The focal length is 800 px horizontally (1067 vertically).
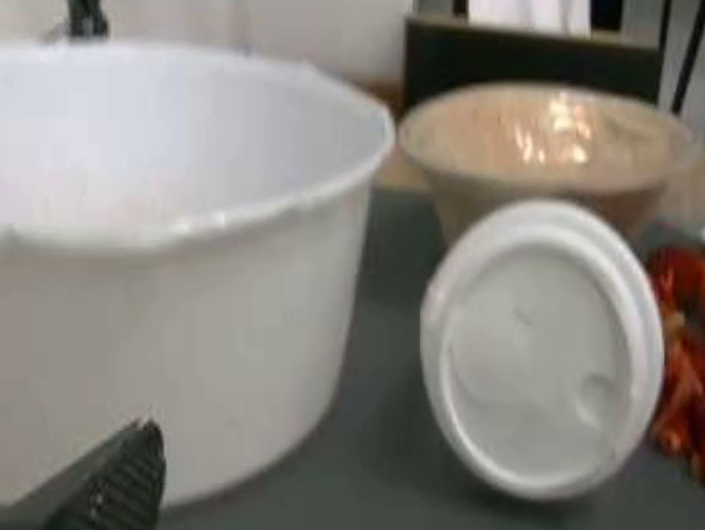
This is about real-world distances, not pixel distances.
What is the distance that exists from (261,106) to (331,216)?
0.522 feet

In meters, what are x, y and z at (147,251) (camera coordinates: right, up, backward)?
(-0.062, 0.002, -0.249)

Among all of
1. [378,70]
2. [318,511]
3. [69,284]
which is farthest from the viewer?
[378,70]

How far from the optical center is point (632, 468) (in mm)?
332

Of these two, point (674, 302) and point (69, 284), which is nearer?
point (69, 284)

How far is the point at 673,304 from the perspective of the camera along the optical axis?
414mm

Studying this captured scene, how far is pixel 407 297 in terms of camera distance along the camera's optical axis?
462mm

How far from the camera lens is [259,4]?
822 millimetres

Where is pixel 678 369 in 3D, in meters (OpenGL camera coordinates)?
(0.151, -0.036, -0.354)

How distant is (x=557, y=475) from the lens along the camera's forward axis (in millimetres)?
294

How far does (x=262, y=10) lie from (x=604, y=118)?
40.2 centimetres

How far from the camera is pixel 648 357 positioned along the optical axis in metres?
0.285

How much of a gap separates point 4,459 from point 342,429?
0.447 feet

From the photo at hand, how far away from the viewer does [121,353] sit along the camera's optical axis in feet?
0.887

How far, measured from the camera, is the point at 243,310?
0.919 feet

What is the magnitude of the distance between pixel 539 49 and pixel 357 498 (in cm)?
47.5

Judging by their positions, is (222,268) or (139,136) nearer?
(222,268)
